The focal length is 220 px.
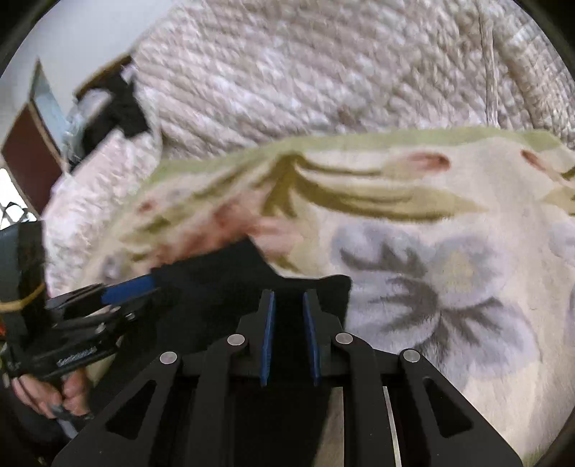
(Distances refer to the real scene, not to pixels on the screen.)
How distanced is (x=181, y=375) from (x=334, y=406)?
3.70 inches

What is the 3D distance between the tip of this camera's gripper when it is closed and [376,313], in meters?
0.062

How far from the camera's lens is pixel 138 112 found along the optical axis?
0.437 meters

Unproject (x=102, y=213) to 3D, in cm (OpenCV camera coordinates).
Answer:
(-42.4, -6.4, 37.9)

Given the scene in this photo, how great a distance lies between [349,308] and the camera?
146mm

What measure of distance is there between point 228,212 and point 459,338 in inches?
10.24

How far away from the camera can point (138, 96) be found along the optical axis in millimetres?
421

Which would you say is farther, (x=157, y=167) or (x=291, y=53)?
(x=157, y=167)

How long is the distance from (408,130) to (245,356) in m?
0.368

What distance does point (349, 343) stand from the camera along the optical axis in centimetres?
7.2

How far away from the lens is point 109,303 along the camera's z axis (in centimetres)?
15.7

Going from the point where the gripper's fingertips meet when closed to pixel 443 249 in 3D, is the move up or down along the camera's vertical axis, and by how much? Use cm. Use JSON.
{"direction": "up", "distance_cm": 3.0}

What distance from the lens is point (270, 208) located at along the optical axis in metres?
0.254

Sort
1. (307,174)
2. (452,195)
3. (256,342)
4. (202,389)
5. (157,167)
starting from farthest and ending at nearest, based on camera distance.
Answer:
(157,167), (307,174), (452,195), (256,342), (202,389)

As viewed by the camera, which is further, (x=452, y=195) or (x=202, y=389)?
(x=452, y=195)

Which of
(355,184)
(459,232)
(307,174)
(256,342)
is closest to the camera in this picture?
(256,342)

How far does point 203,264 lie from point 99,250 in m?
0.341

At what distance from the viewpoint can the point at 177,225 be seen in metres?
0.311

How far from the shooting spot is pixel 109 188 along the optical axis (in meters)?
0.391

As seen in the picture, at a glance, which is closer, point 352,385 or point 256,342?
point 352,385

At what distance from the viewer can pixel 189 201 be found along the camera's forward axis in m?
0.345

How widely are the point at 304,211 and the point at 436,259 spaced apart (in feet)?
0.465

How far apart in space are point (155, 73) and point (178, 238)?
0.495 m

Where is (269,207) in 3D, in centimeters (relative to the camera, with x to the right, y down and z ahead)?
(-2.0, -3.9, 25.5)

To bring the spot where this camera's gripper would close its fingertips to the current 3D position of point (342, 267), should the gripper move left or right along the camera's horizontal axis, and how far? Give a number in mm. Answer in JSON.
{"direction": "right", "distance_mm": 44}

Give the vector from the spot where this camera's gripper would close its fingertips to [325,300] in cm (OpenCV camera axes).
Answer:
(2.5, 0.3, 1.2)

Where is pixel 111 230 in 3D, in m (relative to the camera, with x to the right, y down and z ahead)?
(-0.368, -0.023, 0.361)
